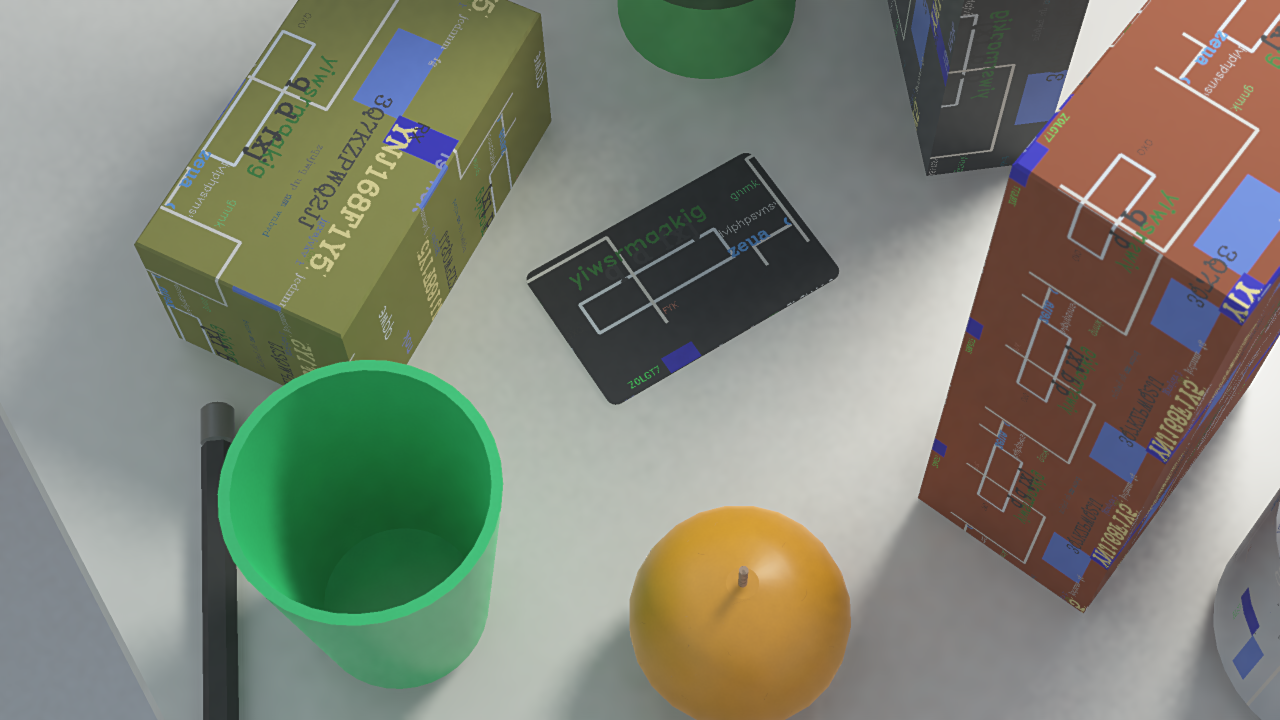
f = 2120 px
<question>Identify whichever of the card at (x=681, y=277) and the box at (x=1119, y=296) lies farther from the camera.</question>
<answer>The card, I'd say.</answer>
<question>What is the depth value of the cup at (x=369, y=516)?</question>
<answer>Approximately 0.622 meters.</answer>
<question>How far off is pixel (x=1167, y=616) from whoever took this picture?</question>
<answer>Its depth is about 0.621 meters.</answer>
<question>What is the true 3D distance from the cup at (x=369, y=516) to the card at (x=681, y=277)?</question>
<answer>Close to 0.127 meters.</answer>
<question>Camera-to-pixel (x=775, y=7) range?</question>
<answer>Roughly 0.681 meters.</answer>
